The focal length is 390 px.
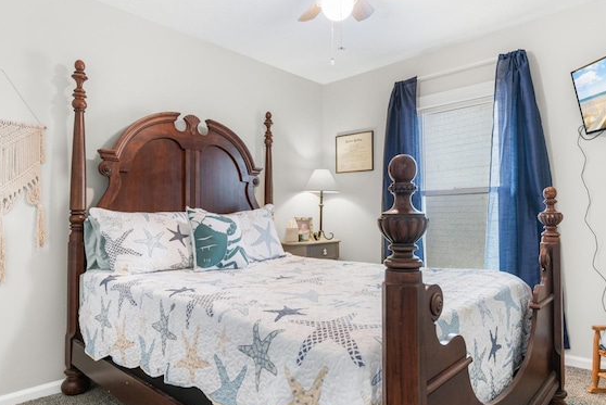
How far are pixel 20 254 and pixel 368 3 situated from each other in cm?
258

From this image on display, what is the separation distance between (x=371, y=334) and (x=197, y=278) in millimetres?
1245

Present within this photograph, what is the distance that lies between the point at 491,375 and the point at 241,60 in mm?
3130

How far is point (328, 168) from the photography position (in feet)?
14.0

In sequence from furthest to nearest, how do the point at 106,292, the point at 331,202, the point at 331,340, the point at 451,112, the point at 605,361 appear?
the point at 331,202, the point at 451,112, the point at 605,361, the point at 106,292, the point at 331,340

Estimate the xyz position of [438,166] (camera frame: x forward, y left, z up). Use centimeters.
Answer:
(349, -123, 32)

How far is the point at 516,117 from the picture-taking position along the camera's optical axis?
286cm

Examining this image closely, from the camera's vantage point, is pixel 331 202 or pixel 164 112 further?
pixel 331 202

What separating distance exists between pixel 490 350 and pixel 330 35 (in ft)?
8.62

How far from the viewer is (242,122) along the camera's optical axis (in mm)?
3530

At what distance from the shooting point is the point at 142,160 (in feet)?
9.00

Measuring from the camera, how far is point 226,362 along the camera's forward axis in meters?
1.33

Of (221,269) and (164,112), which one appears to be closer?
(221,269)

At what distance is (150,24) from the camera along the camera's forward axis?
2949 millimetres

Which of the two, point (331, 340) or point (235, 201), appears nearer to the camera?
point (331, 340)

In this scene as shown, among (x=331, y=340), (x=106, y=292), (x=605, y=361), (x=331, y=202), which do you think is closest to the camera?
(x=331, y=340)

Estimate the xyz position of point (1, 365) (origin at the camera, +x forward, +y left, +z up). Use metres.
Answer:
(2.23, 1.69, -0.91)

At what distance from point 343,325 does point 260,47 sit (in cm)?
284

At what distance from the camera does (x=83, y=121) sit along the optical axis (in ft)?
7.98

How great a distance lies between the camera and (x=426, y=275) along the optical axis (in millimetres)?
2023

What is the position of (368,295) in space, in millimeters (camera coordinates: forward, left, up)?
(1616, -277, -393)

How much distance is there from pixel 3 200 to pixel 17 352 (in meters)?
0.88

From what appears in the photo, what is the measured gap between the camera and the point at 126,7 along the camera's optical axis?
2.77 meters
